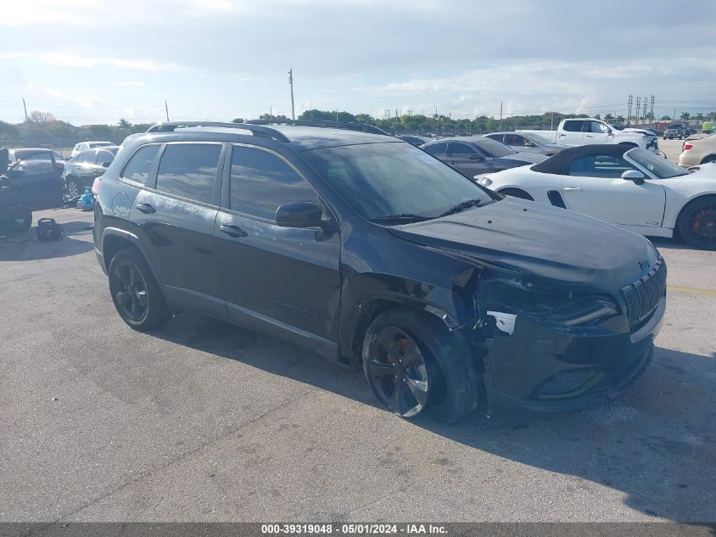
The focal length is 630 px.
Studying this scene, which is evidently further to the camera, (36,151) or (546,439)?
(36,151)

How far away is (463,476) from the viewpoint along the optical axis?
3371mm

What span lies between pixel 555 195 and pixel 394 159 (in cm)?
469

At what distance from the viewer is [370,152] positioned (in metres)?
4.87

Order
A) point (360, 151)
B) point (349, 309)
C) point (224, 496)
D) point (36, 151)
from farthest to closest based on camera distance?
1. point (36, 151)
2. point (360, 151)
3. point (349, 309)
4. point (224, 496)

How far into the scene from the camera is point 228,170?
4.81 m

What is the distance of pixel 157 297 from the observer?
5583 millimetres

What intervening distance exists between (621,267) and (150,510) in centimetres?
291

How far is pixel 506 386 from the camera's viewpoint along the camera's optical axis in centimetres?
345

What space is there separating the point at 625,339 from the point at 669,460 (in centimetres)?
68

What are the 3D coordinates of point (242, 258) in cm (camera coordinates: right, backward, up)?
(-85, -462, 8)

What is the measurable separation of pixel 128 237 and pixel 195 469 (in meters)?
2.72

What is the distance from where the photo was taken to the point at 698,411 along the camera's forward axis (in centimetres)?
391

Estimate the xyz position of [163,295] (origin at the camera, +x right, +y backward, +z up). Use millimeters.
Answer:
(-1726, -5552, -240)

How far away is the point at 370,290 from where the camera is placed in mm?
3859

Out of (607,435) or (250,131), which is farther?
(250,131)

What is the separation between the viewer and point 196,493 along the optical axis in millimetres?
3329

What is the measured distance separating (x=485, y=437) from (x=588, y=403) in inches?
25.6

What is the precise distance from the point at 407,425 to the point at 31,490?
2.17 meters

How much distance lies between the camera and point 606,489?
126 inches

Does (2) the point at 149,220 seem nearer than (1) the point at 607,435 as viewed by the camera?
No

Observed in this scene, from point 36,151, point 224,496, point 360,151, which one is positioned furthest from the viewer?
point 36,151

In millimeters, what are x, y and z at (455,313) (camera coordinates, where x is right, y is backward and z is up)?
(543, -3500, -251)
